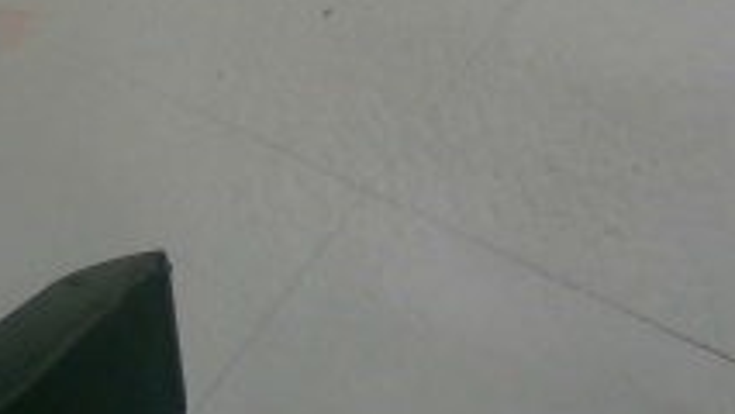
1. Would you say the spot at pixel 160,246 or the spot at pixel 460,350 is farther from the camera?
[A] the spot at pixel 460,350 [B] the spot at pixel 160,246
[B] the spot at pixel 160,246
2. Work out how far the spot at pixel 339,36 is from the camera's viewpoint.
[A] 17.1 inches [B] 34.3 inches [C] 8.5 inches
[C] 8.5 inches
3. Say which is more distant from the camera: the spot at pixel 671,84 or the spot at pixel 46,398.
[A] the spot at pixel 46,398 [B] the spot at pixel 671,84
[B] the spot at pixel 671,84
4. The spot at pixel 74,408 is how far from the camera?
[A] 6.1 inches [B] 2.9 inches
[B] 2.9 inches
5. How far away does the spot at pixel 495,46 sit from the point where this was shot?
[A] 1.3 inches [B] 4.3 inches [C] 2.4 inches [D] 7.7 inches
[D] 7.7 inches
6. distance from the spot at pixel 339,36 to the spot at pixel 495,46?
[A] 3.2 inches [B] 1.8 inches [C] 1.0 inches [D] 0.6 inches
[B] 1.8 inches
